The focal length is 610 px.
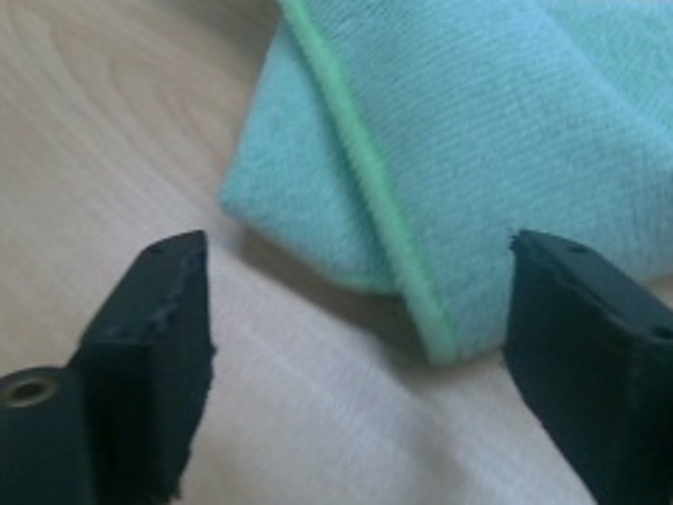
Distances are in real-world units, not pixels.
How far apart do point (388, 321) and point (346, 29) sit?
3.17 inches

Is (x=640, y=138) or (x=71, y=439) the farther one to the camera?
(x=640, y=138)

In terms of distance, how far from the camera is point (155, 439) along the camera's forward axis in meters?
0.072

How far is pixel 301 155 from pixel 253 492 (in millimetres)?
85

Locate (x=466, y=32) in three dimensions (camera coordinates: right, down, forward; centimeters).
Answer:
(3.3, -5.7, 15.7)

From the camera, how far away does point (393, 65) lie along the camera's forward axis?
0.160m

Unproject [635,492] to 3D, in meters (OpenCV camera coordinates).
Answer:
(0.036, 0.029, 0.076)

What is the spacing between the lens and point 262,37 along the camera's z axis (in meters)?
0.206

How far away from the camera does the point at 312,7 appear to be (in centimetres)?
17.1

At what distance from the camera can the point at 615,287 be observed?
8.2 cm

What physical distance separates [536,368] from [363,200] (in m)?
0.075

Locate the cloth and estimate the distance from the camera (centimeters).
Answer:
(556, 85), 15.0 centimeters

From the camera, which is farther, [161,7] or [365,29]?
[161,7]

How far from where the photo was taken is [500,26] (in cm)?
15.8

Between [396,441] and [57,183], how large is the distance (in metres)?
0.120

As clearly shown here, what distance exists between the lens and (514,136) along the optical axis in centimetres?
15.0

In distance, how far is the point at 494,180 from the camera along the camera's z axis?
0.483 ft

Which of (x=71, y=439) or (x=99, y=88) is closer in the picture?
(x=71, y=439)
